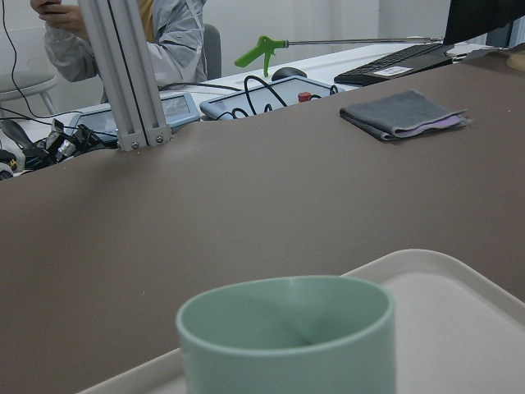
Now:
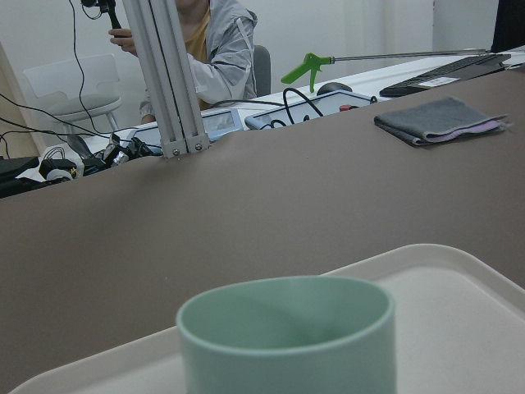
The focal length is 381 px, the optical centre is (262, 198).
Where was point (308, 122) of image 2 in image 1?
[273, 113]
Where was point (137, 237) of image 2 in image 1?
[103, 245]
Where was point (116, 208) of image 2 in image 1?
[74, 211]
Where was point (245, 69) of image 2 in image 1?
[196, 50]
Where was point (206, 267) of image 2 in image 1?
[187, 278]
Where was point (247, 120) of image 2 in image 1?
[202, 105]
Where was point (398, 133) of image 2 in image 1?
[365, 127]
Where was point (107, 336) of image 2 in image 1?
[84, 365]
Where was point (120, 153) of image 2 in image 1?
[66, 141]
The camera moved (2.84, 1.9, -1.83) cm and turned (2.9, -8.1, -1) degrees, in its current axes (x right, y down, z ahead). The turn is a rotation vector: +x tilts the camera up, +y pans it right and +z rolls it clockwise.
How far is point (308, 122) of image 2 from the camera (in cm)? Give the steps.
In image 1: (273, 113)
Lens distortion: small
With the camera's turn undone = (273, 113) rotated by (-2.9, 8.1, 1) degrees = (328, 133)
Disparity in x = 328 - 308 = 20 px
Pixels from centre = 328 - 262 = 66 px
Depth = (focal length * move right - pixels from centre * move ahead) / disparity = (381 * 2.84 - 66 * (-1.83)) / 20 = (1082.04 - (-120.78)) / 20 = 1202.82 / 20 = 60.1 cm
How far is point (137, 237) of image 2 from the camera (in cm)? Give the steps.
In image 1: (103, 245)
Lens distortion: small
With the camera's turn undone = (103, 245) rotated by (-2.9, 8.1, 1) degrees = (161, 260)
Disparity in x = 161 - 137 = 24 px
Pixels from centre = 161 - 262 = -101 px
Depth = (focal length * move right - pixels from centre * move ahead) / disparity = (381 * 2.84 - (-101) * (-1.83)) / 24 = (1082.04 - 184.83) / 24 = 897.21 / 24 = 37.4 cm
